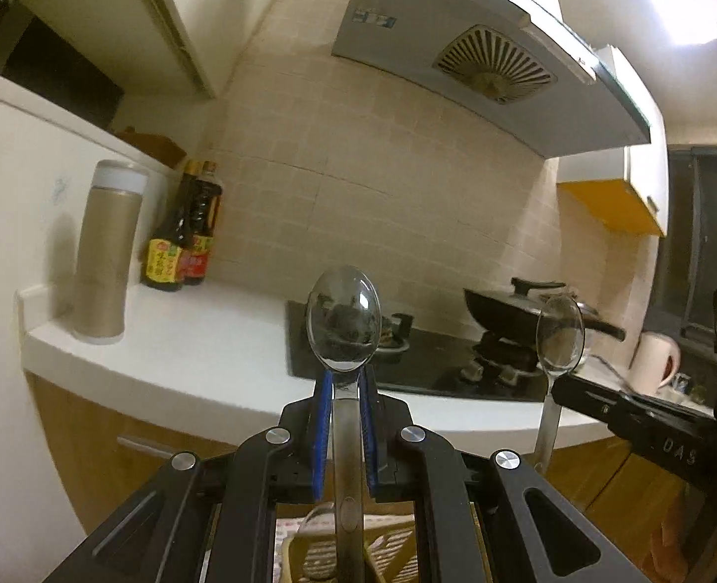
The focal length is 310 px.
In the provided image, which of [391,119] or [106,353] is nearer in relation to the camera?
[106,353]

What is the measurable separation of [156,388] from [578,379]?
339 mm

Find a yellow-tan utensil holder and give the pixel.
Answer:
(298, 564)

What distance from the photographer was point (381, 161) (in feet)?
2.739

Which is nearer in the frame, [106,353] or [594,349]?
[106,353]

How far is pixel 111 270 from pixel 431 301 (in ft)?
2.825

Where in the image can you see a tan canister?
[104, 250]

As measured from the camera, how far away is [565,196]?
1.026 metres

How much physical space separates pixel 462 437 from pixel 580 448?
40.0cm

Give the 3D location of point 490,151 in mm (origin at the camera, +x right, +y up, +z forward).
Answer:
(462, 489, 911)

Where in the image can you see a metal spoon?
[343, 320]

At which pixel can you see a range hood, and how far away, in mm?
(487, 66), 614 mm

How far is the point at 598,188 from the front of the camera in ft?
2.778

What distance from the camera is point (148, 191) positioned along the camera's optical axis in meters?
0.479

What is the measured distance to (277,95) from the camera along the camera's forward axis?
72.8 centimetres

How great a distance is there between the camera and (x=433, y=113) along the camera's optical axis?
0.843m

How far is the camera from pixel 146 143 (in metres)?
0.503

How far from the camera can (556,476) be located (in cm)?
46.2

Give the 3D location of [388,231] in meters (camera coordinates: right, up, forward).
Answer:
(0.087, 0.176, 0.877)

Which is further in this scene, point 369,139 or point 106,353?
point 369,139

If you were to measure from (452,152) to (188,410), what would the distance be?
968 millimetres
